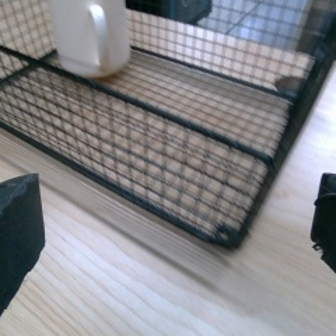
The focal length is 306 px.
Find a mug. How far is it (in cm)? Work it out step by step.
Location: (90, 35)
Edges: (55, 39), (129, 39)
Span in the image = 129 − 55 = 74 px
Real span ≈ 7.9 cm
Distance = focal length × real span / span in the image = 306 × 7.9 / 74 = 32.7 cm
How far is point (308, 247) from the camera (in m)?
0.219
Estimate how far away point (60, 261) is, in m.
0.216
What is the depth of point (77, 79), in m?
0.185
